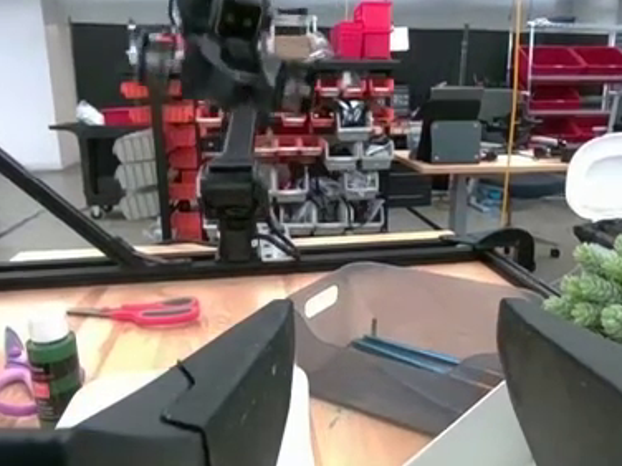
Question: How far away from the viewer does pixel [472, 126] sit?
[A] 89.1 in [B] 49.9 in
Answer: [A] 89.1 in

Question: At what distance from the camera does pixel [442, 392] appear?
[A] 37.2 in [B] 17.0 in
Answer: [B] 17.0 in

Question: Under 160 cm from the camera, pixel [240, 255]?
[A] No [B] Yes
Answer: [B] Yes

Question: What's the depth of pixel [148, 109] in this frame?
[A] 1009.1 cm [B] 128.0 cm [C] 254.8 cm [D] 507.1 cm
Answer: [C] 254.8 cm

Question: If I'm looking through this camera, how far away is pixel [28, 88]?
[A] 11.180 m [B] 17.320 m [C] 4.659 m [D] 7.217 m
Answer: [C] 4.659 m

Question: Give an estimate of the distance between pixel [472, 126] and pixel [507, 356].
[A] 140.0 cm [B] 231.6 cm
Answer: [B] 231.6 cm

